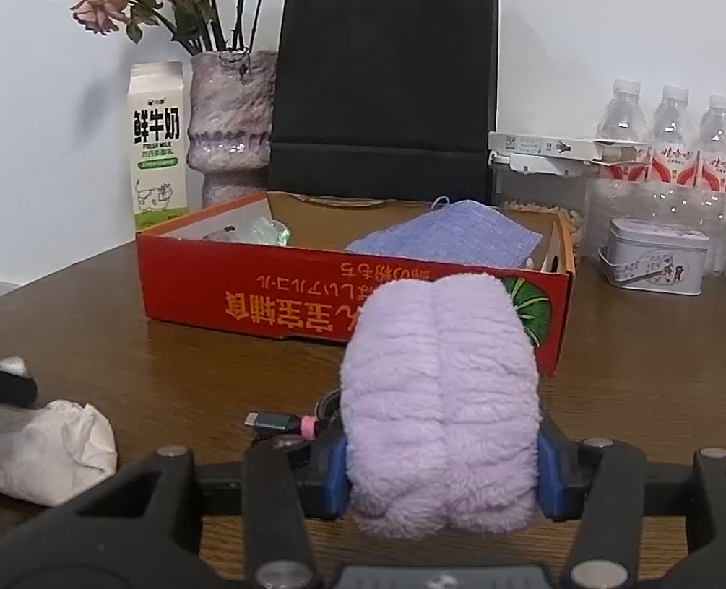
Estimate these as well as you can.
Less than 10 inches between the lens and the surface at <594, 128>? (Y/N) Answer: N.
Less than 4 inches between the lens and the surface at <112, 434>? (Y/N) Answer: N.
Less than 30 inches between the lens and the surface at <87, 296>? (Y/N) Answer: Y.
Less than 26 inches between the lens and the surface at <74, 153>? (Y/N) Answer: N.
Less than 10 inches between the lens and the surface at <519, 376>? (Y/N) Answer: Y.
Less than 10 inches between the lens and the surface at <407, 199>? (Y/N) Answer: N.
